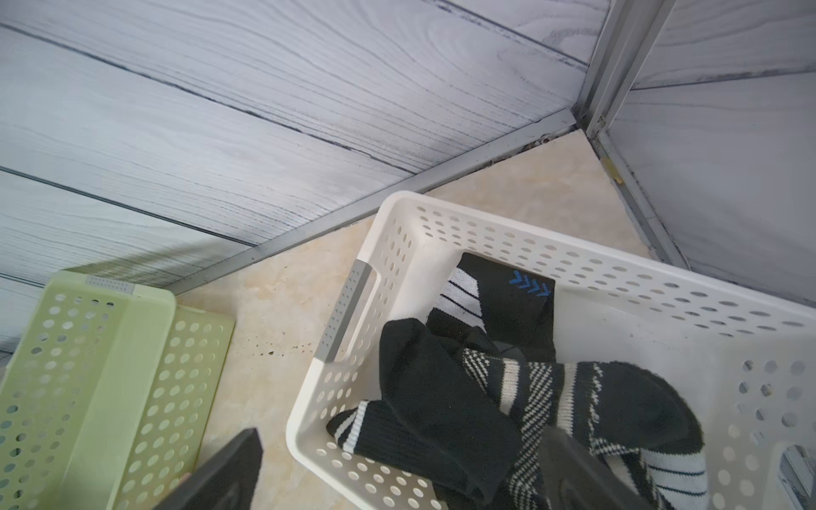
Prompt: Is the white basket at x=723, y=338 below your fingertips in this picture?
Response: no

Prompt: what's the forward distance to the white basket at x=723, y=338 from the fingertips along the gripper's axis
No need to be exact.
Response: 9 cm

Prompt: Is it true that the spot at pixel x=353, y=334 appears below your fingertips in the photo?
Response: no

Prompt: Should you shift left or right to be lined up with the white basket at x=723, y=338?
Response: right

